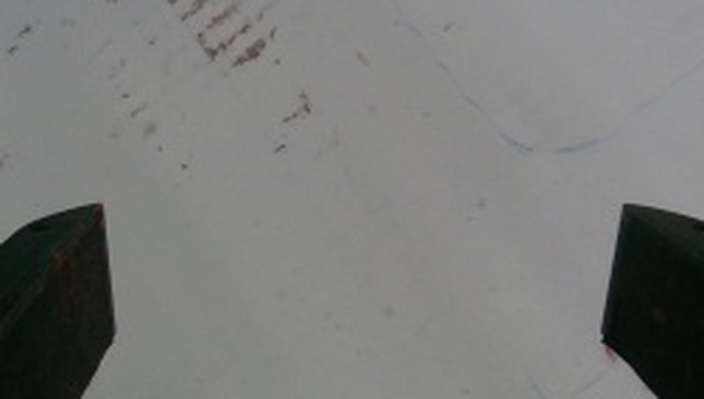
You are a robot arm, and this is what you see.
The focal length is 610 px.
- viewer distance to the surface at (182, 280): 0.28 meters
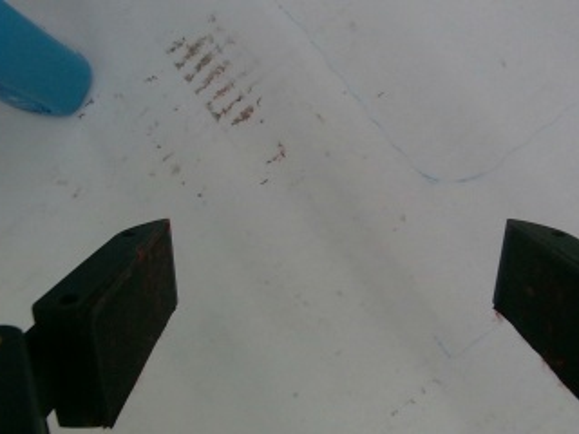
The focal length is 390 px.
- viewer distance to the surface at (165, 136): 0.28 meters
